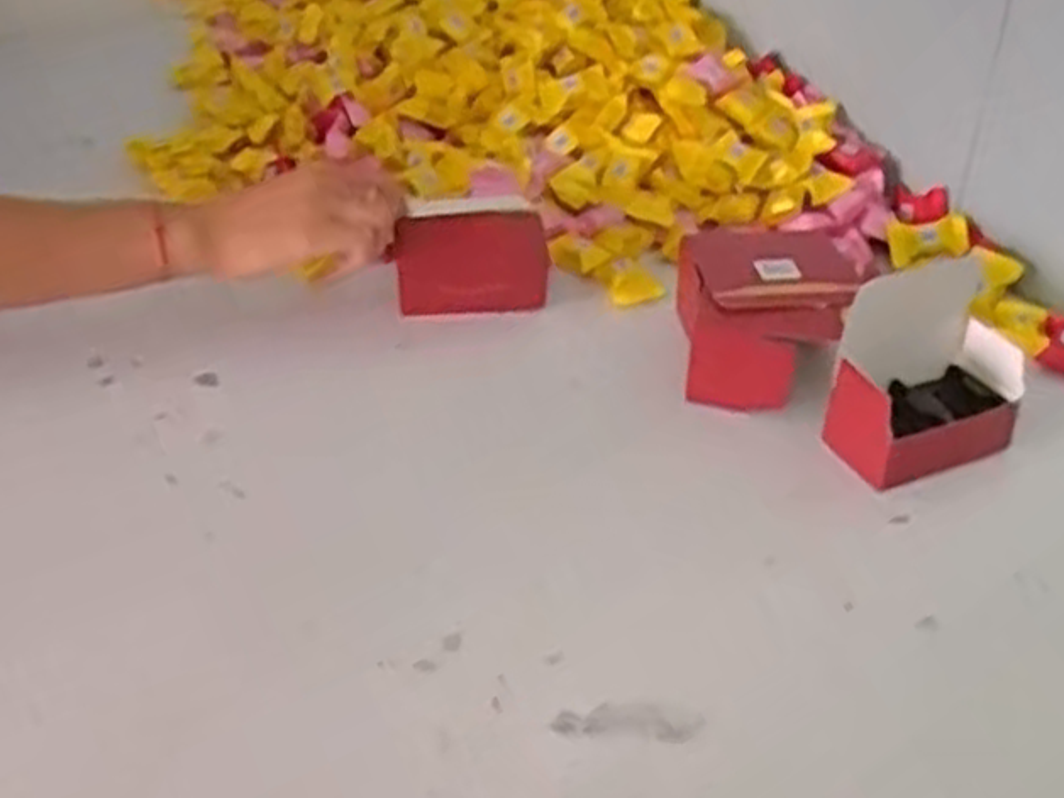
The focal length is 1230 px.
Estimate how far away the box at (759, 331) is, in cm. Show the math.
Edge pixels: (677, 281), (864, 281)
Physical size ≈ 11.6 cm
Apparent size = 864 - 677 = 187 px
Depth = focal length · physical size / apparent size = 1230 · 11.6 / 187 = 76.3 cm
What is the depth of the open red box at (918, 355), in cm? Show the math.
Edge pixels: (923, 264), (922, 477)
Physical size ≈ 11.8 cm
Apparent size = √((923 - 922)² + (477 - 264)²) = 213 px
Depth = focal length · physical size / apparent size = 1230 · 11.8 / 213 = 68.1 cm
